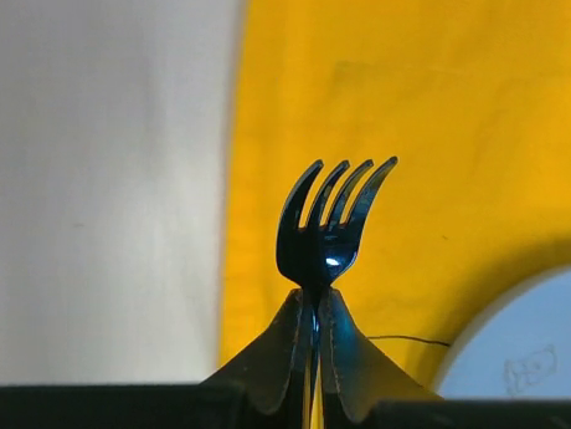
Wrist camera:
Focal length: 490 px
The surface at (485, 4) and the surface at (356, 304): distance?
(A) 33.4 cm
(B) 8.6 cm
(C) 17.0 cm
C
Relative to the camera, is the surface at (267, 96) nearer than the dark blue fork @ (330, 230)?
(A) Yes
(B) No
B
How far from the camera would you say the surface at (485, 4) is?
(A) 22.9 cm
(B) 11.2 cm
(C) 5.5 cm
A
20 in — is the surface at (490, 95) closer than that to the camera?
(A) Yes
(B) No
A
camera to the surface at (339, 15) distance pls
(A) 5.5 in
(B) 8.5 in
B
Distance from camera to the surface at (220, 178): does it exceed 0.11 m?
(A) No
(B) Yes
B
